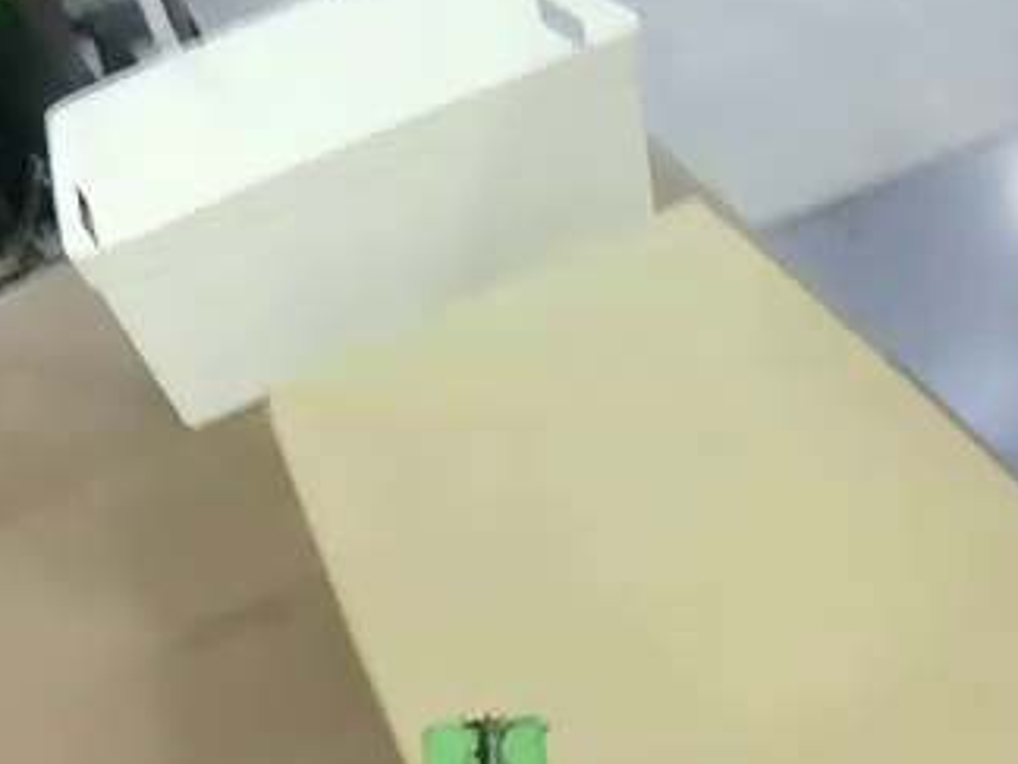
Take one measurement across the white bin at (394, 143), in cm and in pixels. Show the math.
Physical span ≈ 33.6 cm
Edges: (93, 283), (637, 29)
Span in the image = sqrt((637 - 93)^2 + (283 - 29)^2) = 600 px
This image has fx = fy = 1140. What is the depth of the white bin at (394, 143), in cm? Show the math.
Distance from the camera = focal length * physical span / span in the image = 1140 * 33.6 / 600 = 63.8 cm
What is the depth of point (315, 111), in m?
0.811
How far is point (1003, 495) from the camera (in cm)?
35.1
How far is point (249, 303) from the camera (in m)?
0.640
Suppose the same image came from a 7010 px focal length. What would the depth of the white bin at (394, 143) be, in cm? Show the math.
Distance from the camera = focal length * physical span / span in the image = 7010 * 33.6 / 600 = 392.6 cm
